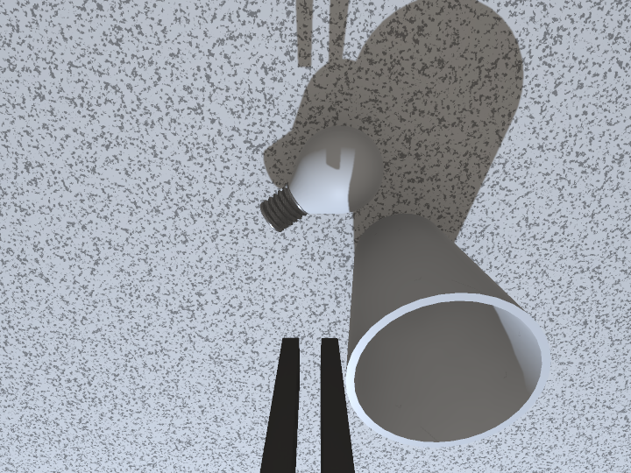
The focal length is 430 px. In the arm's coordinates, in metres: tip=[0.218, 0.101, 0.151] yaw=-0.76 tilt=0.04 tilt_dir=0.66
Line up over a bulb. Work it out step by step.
Bulb: at (328, 178)
Spot straight below the gripper: (311, 232)
Gap right in the picture ≈ 0.007 m
Gap up in the picture ≈ 0.042 m
Picture right, in the arm's axes = (cos(yaw), sin(yaw)) = (cos(-0.76), sin(-0.76)) = (0.725, -0.689)
Picture up, in the arm's axes = (-sin(yaw), cos(yaw)) = (0.689, 0.725)
Move = gap right × picture right + gap up × picture up = 0.007 × (0.725, -0.689) + 0.042 × (0.689, 0.725) = (0.034, 0.026) m
Target = tip + move = (0.218, 0.101) + (0.034, 0.026) = (0.252, 0.127) m
Length of the move = √(0.034² + 0.026²) = 0.043 m
Already lined up (within 0.02 m)? 0.043 ≥ 0.02, so no
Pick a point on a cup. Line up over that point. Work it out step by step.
Cup: at (436, 347)
Spot straight below the gripper: (311, 232)
Gap right in the picture ≈ 0.059 m
Gap up in the picture ≈ -0.038 m
Picture right, in the arm's axes = (cos(yaw), sin(yaw)) = (cos(-0.76), sin(-0.76)) = (0.725, -0.689)
Picture up, in the arm's axes = (-sin(yaw), cos(yaw)) = (0.689, 0.725)
Move = gap right × picture right + gap up × picture up = 0.059 × (0.725, -0.689) + (-0.038) × (0.689, 0.725) = (0.017, -0.068) m
Target = tip + move = (0.218, 0.101) + (0.017, -0.068) = (0.235, 0.033) m
Length of the move = √(0.017² + (-0.068)²) = 0.070 m
Already lined up (within 0.02 m)? 0.070 ≥ 0.02, so no
